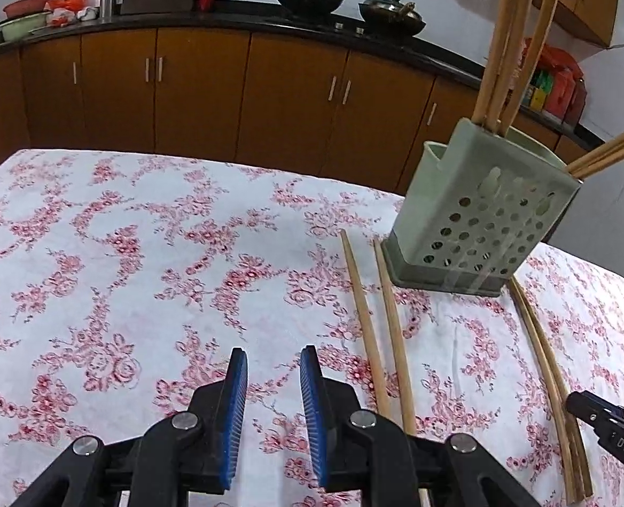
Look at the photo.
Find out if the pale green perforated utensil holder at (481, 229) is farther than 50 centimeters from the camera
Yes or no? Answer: no
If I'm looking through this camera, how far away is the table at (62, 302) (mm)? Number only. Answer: 171
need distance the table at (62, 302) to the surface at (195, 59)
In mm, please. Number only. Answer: 1250
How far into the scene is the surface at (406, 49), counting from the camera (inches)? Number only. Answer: 49.8
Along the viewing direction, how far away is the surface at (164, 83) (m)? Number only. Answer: 1.133
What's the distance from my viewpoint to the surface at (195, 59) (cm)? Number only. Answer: 108.3
